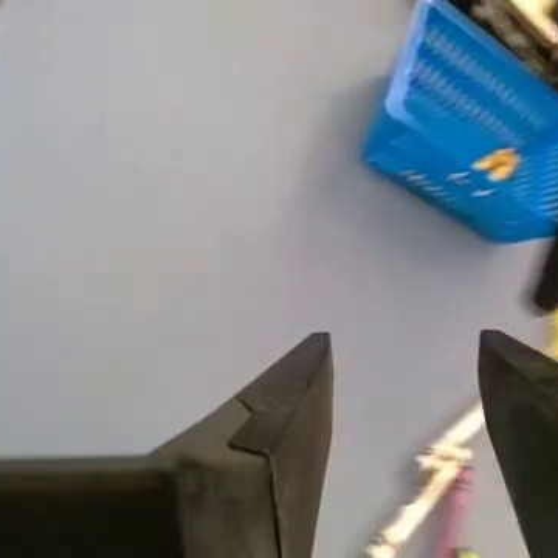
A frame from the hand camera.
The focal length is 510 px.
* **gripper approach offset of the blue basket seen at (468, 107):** 30.4cm
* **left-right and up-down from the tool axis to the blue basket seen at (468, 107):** right: 7.5cm; up: 4.1cm
